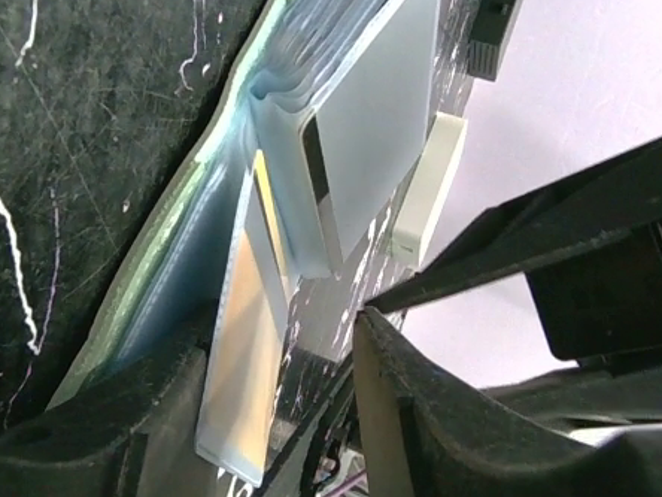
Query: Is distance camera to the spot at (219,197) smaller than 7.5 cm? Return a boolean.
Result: False
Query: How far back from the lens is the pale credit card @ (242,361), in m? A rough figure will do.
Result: 0.14 m.
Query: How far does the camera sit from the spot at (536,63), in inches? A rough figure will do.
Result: 28 in.
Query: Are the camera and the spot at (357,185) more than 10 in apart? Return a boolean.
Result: False
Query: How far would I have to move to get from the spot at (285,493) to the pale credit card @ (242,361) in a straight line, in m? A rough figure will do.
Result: 0.29 m.
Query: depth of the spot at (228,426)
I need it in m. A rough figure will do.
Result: 0.14 m.
